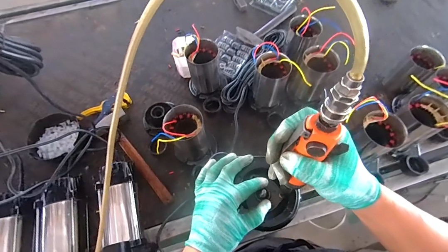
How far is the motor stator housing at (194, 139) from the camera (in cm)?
60.9
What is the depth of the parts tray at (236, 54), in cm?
80.7
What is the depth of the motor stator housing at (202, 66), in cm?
69.2
